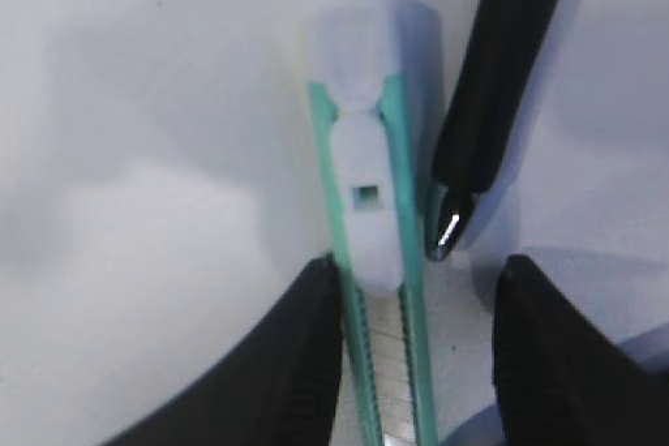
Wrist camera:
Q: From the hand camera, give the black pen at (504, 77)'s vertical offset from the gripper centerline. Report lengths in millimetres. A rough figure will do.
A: up: 40 mm
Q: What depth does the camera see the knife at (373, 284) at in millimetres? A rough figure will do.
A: about 110 mm
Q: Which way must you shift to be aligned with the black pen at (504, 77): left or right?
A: right
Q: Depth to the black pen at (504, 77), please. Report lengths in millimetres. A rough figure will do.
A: about 103 mm
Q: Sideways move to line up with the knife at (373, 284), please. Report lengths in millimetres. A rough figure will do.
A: left: 7 mm
